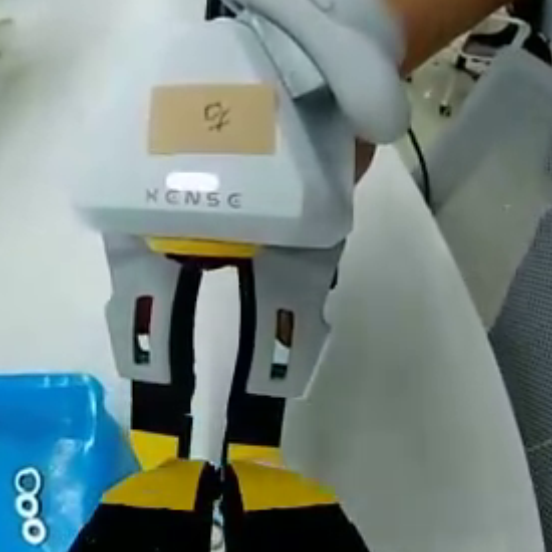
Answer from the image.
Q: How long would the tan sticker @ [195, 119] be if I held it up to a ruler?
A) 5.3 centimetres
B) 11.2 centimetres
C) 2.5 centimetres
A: C)
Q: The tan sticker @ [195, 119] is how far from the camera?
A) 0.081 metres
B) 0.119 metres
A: A)
